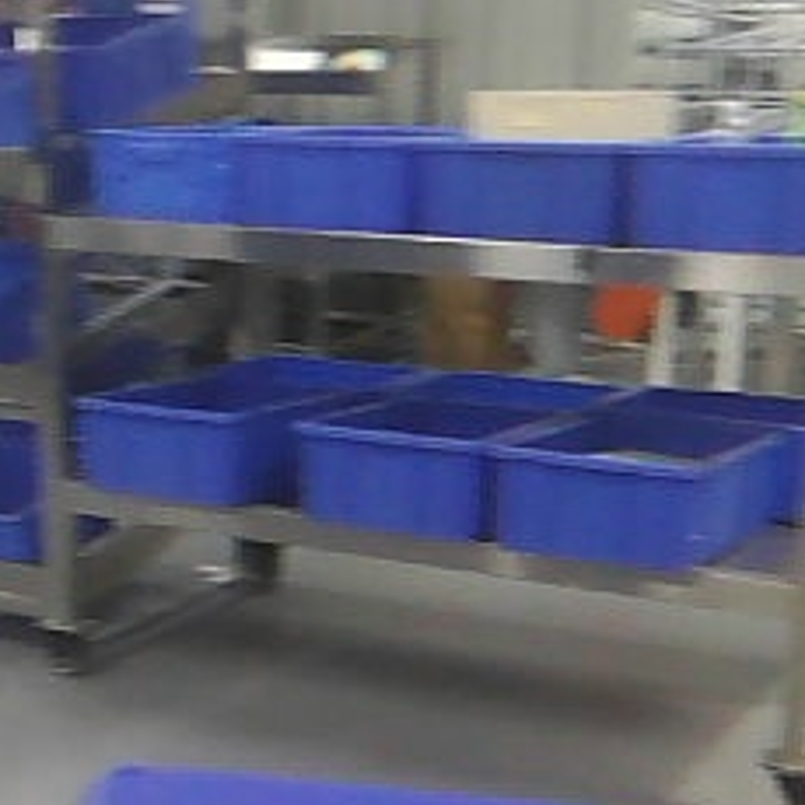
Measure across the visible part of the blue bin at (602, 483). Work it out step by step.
Actual span ≈ 40.4 cm
Edge pixels: (500, 470), (767, 505)
Apparent span = √((767 − 500)² + (505 − 470)²) = 269 px
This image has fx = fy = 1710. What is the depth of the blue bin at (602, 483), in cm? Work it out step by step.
Depth = focal length × actual span ÷ apparent span = 1710 × 40.4 ÷ 269 = 256.8 cm
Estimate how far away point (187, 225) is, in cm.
284.3
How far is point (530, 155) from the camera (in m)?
2.525
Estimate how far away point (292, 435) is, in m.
2.889
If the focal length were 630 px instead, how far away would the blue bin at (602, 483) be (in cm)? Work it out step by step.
Depth = focal length × actual span ÷ apparent span = 630 × 40.4 ÷ 269 = 94.6 cm
